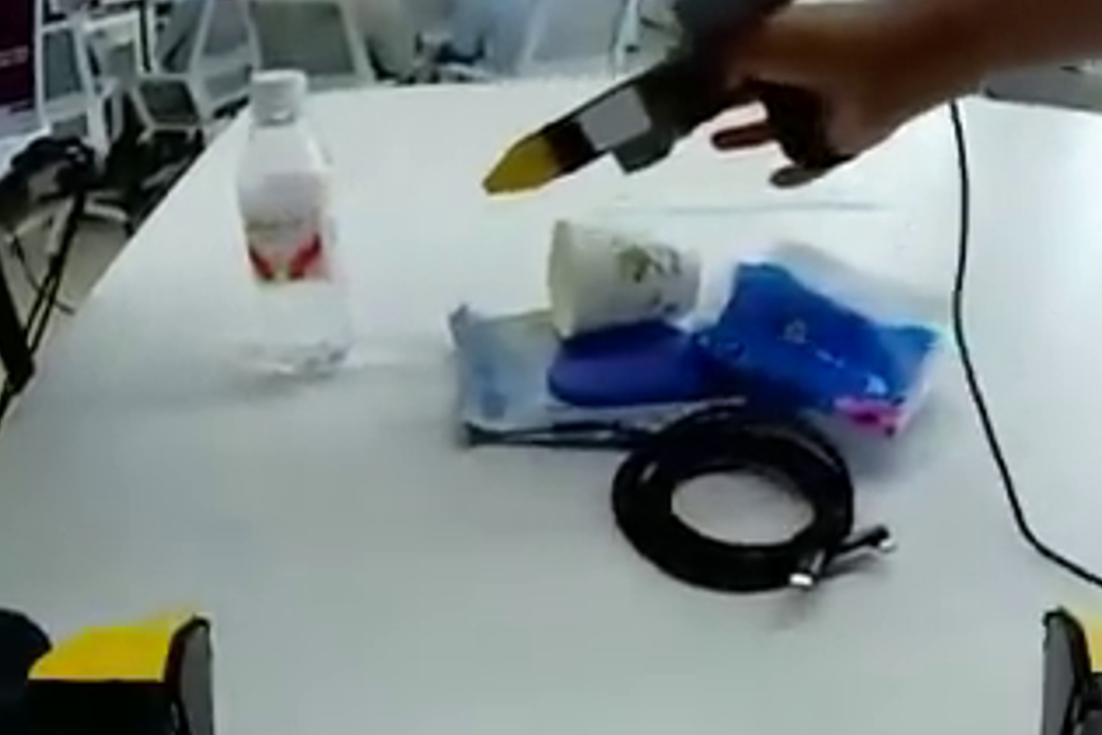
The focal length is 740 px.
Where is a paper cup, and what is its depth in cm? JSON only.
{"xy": [620, 278], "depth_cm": 43.2}
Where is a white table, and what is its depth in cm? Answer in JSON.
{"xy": [463, 712], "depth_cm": 24.2}
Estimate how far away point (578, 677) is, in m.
0.26
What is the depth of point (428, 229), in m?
0.63
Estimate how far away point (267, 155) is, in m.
0.37
